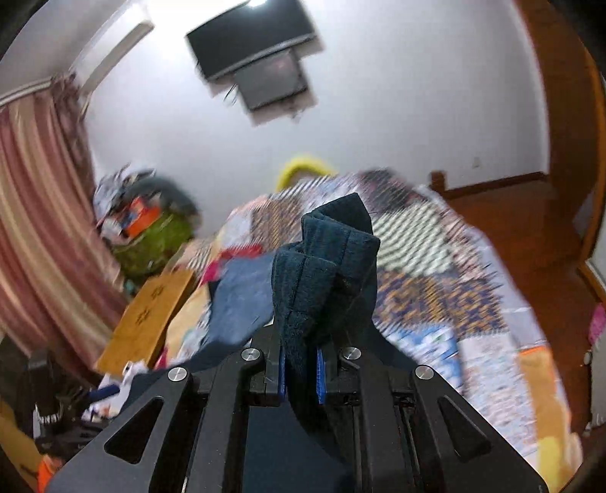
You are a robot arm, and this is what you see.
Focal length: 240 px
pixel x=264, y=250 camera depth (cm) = 73.9
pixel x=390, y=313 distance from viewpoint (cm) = 37.8
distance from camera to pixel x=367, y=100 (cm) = 120.5
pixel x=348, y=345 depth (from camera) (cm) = 8.3
